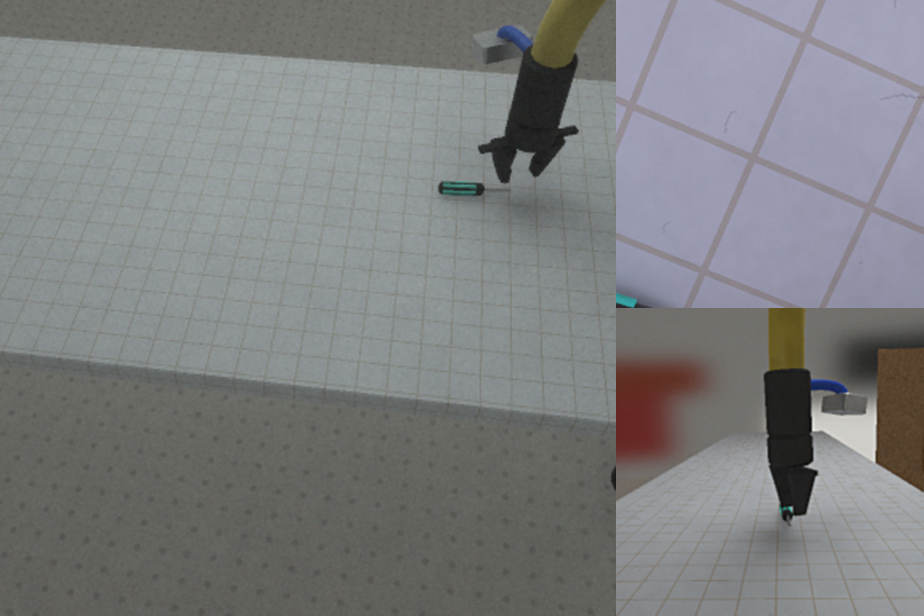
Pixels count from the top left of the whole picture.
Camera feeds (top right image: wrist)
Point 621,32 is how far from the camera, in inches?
5.6in.
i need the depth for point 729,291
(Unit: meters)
0.153m.
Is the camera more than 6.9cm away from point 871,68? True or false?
True.
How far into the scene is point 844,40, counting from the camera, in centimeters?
14.3cm.
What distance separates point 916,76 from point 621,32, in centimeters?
7.1cm.
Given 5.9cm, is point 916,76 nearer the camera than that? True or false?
False.
